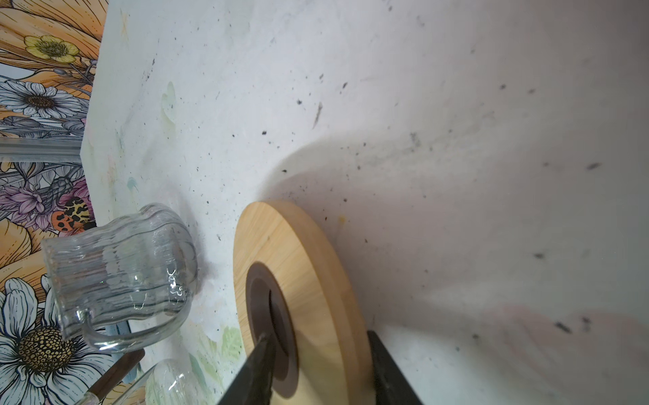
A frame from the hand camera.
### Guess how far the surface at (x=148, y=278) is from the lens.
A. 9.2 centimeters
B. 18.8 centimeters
B

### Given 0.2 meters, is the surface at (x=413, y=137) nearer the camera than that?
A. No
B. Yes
B

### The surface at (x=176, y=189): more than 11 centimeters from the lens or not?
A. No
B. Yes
B

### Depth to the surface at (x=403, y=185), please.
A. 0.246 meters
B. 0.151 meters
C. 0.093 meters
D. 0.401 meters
C

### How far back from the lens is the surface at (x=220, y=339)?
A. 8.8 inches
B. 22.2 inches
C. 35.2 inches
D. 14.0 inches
A

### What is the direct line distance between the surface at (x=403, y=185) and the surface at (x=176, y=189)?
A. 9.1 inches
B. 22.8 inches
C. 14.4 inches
A

